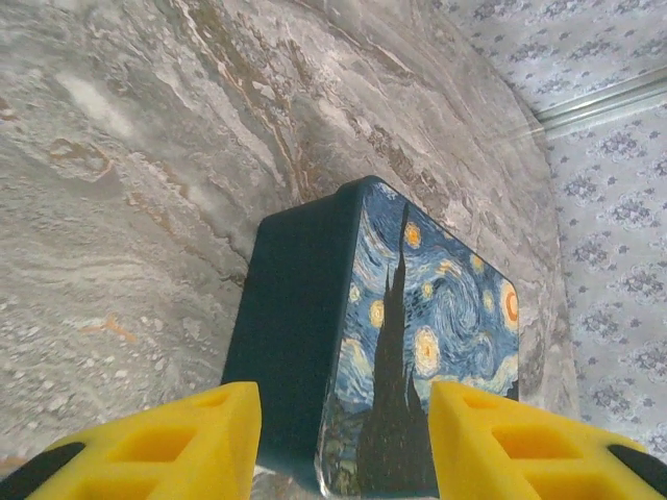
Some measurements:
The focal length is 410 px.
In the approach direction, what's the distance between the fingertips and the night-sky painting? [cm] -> 9.7 cm
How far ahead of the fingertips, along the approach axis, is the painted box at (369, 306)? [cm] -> 7.1 cm
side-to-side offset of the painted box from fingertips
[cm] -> 1.0 cm right
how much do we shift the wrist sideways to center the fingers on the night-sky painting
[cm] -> 4.3 cm right
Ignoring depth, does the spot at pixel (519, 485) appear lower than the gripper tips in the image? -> yes
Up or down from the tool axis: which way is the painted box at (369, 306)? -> down
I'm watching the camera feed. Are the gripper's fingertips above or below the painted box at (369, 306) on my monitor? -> below
